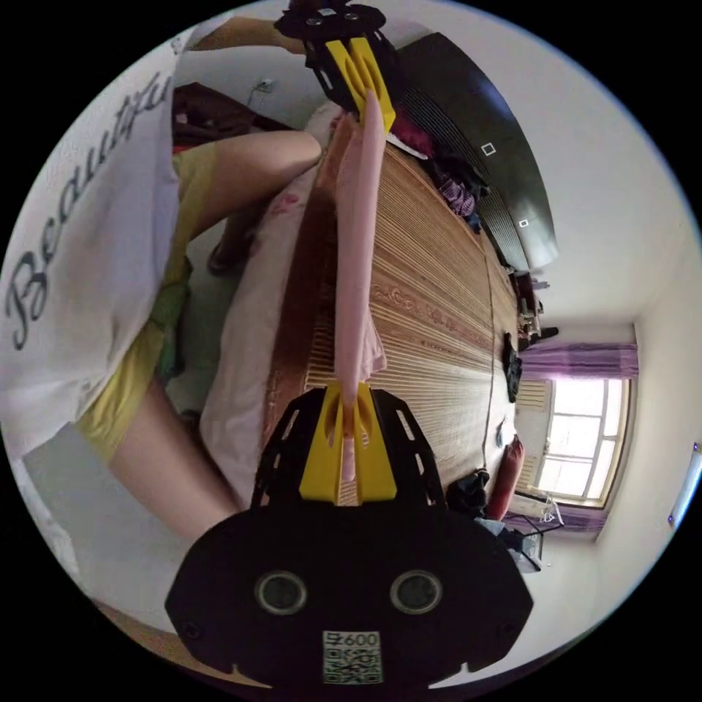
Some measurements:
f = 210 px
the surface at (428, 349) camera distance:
0.713 m.
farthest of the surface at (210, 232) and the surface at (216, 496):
The surface at (210, 232).
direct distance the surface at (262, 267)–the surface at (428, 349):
0.591 m.
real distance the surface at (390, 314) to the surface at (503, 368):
1.355 m.
